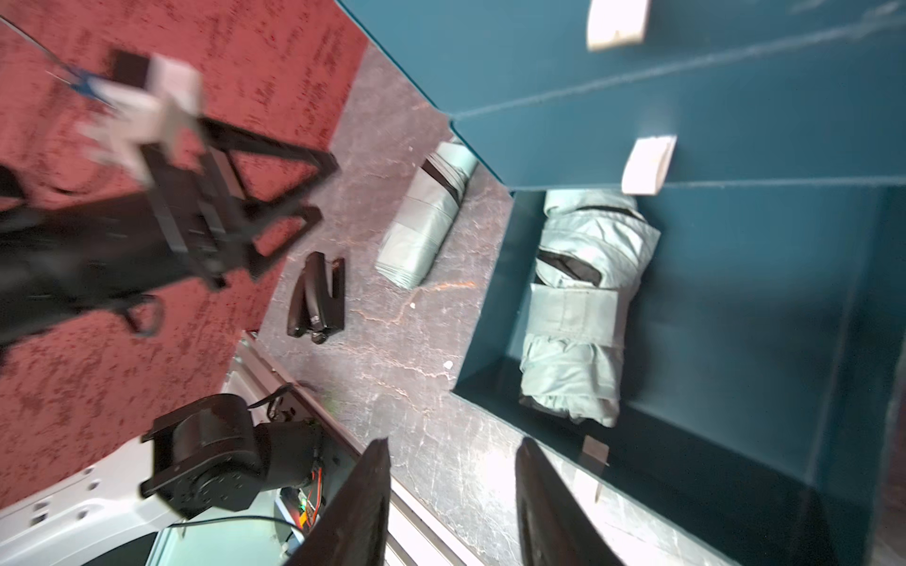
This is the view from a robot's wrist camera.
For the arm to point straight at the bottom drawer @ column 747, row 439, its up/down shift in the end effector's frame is 7 cm down.
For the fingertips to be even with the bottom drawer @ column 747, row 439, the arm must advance 6 cm.
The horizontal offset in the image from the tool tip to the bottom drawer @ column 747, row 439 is 17 cm right.
